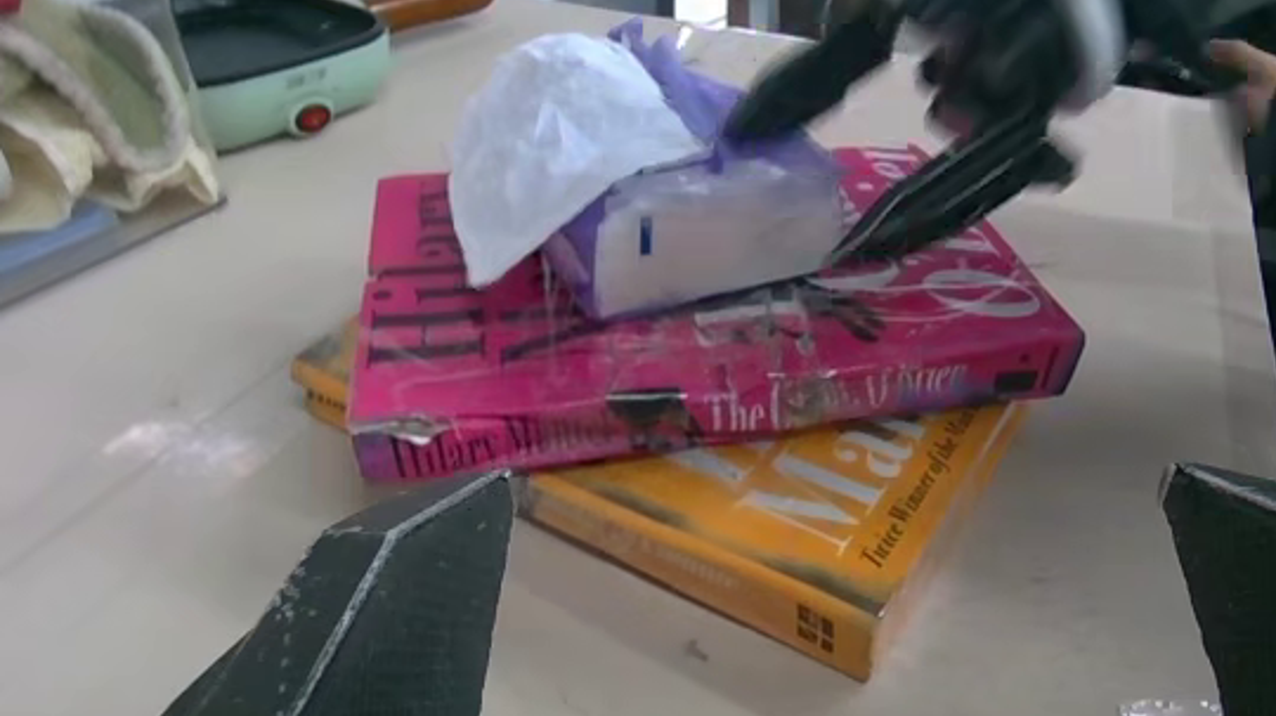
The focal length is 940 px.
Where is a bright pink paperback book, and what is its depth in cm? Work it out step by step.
Location: (469, 379)
Edge pixels: (360, 327), (1078, 327)
Span in pixels = 1078 − 360 = 718 px
Real span ≈ 23.0 cm
Depth = focal length × real span ÷ span in pixels = 940 × 23.0 ÷ 718 = 30.1 cm
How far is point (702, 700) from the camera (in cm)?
25.3
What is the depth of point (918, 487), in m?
0.284
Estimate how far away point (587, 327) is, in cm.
29.9
